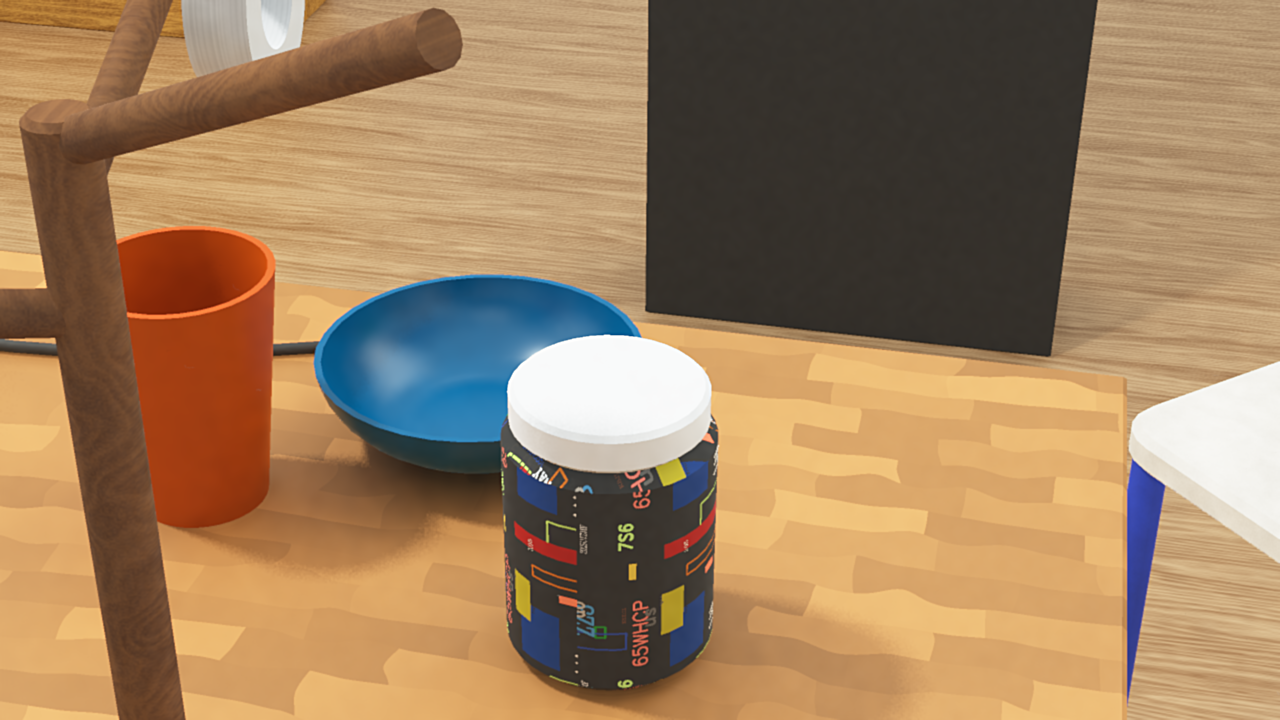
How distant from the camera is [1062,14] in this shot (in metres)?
2.260

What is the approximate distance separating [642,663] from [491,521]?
12.5cm

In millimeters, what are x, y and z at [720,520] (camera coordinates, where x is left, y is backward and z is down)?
(-33, -795, 65)

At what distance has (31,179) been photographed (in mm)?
477

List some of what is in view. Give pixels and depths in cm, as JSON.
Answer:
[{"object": "jar", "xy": [609, 511], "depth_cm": 65.7}]

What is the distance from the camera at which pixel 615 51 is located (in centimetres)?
337.5

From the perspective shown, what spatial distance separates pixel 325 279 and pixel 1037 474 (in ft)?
6.331

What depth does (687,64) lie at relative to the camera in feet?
7.840

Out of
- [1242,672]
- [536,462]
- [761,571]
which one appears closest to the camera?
[536,462]

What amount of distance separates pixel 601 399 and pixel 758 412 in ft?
0.691

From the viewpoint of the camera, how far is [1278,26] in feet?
11.486

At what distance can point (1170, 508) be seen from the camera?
220.2cm

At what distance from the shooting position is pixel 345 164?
9.750 feet

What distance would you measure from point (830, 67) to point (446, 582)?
1.681 m

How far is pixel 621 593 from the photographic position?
67.5 cm

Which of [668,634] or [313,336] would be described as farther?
[313,336]

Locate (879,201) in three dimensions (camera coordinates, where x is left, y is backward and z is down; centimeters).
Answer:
(-29.7, -242.7, -19.7)

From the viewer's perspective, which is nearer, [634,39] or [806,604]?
[806,604]
